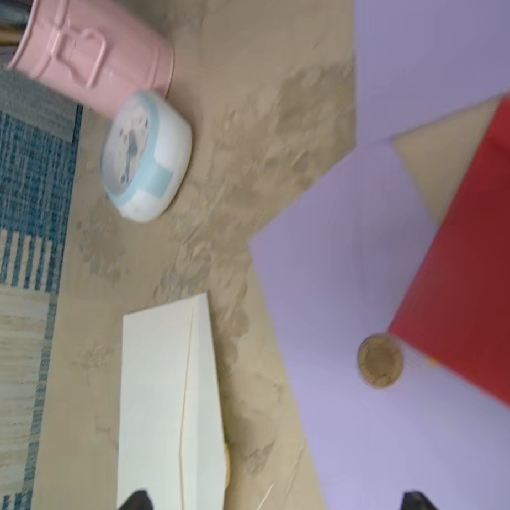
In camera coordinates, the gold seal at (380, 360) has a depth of 189 millimeters.
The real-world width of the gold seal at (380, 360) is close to 23 millimeters.
